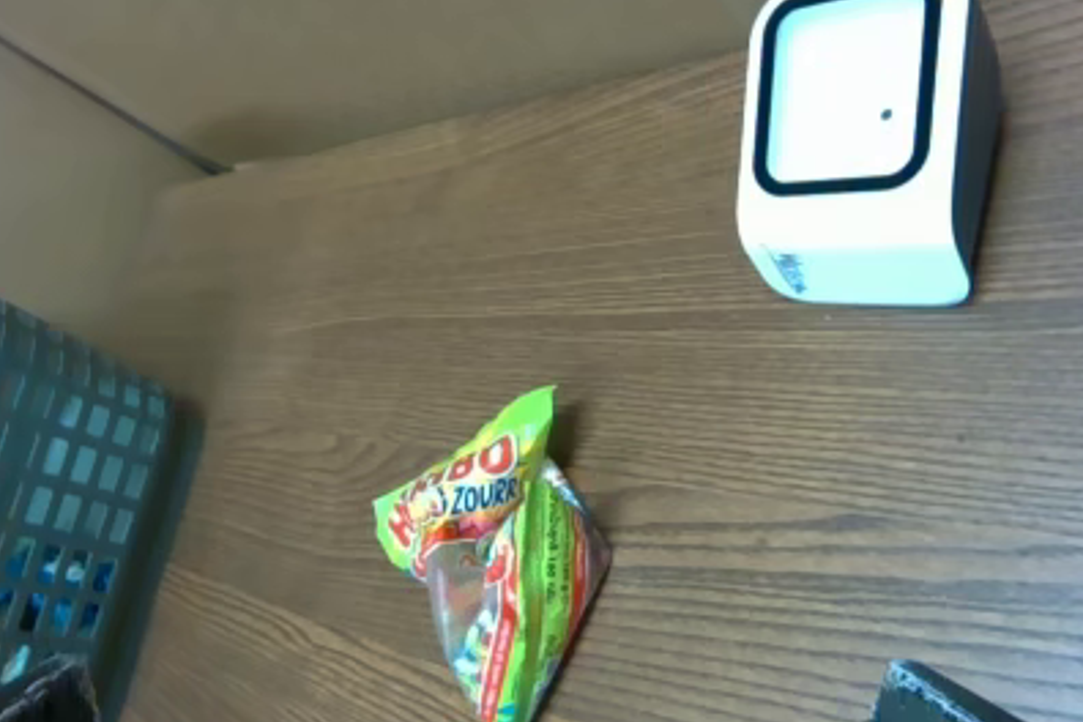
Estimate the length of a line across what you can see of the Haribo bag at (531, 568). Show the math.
True size ≈ 9.1 cm
Edges: (435, 623), (595, 533)
Size in pixels = √((595 - 435)² + (623 - 533)²) = 184 px
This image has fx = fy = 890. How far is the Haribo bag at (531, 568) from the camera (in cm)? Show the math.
Distance = focal length · true size / size in pixels = 890 · 9.1 / 184 = 44.0 cm
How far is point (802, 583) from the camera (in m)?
0.373
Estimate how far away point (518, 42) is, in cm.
57.4
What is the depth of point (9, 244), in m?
0.950
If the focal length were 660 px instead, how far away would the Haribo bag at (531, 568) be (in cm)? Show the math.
Distance = focal length · true size / size in pixels = 660 · 9.1 / 184 = 32.6 cm
